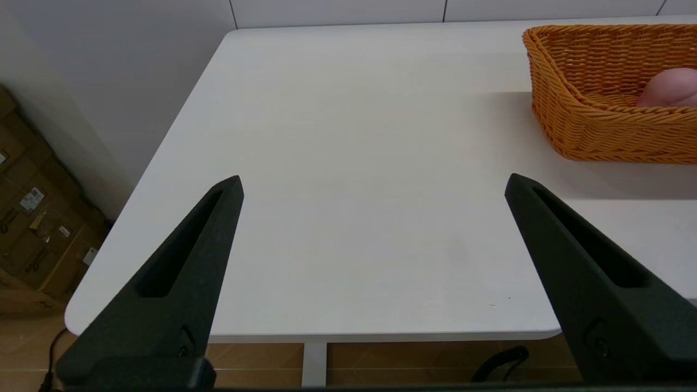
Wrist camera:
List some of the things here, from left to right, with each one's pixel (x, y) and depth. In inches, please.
1. brown cardboard box: [7, 281], 36.8 in
2. brown cardboard box: [16, 137], 35.6 in
3. brown cardboard box: [19, 173], 36.1 in
4. brown cardboard box: [24, 249], 37.0 in
5. brown cardboard box: [28, 204], 37.2 in
6. brown cardboard box: [34, 273], 38.2 in
7. brown cardboard box: [42, 302], 40.8 in
8. brown cardboard box: [56, 230], 40.7 in
9. brown cardboard box: [57, 285], 41.0 in
10. brown cardboard box: [68, 191], 42.0 in
11. brown cardboard box: [82, 268], 44.5 in
12. brown wicker basket: [588, 81], 18.7 in
13. pink round object: [677, 87], 15.5 in

